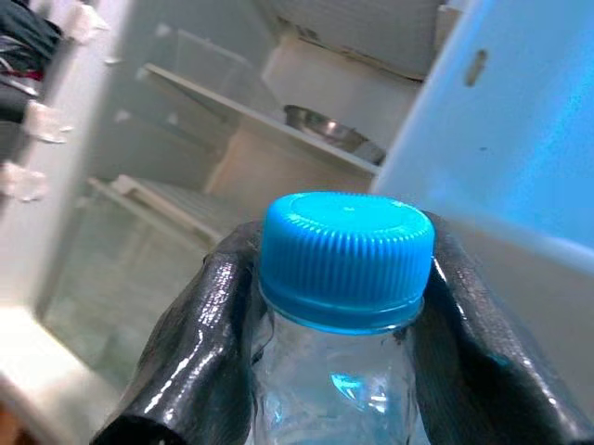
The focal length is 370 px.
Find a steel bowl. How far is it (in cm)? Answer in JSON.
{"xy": [308, 120], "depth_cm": 47.0}
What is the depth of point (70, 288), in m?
0.52
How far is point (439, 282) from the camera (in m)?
0.07
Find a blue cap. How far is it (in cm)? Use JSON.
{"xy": [345, 257], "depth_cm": 5.8}
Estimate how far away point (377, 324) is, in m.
0.06
